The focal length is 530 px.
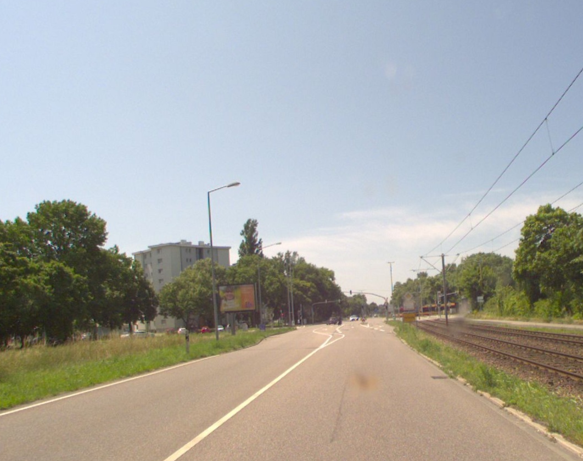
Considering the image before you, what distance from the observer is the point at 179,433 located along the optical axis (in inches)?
283

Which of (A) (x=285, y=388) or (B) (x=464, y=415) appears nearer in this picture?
(B) (x=464, y=415)

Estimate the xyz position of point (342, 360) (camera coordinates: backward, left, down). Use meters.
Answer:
(-18.27, -1.87, 4.54)

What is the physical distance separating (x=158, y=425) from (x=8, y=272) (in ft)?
167

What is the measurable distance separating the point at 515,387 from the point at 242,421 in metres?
5.00

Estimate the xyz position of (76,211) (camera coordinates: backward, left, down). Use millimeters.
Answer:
(-81268, 29971, -2036)

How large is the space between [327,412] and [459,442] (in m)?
2.81

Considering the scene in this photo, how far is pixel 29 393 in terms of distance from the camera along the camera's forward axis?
1207 centimetres

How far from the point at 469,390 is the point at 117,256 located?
78935 mm

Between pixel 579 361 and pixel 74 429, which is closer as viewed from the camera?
pixel 74 429

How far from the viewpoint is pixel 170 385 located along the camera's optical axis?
13.0 metres

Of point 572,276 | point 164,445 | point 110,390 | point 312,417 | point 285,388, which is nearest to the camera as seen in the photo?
point 164,445

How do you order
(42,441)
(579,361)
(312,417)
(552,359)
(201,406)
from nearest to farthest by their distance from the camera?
(42,441) < (312,417) < (201,406) < (579,361) < (552,359)

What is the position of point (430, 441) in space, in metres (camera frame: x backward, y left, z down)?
(-6.09, -1.71, 2.54)

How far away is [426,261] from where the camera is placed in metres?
53.3

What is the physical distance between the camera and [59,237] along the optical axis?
269 ft

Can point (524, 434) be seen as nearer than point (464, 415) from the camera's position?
Yes

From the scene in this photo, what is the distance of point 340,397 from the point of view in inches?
388

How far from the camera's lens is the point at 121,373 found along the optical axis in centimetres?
1570

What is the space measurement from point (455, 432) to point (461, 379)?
215 inches

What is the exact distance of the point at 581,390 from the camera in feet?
29.1

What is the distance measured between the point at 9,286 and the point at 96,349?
34.5 m

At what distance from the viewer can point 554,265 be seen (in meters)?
43.4
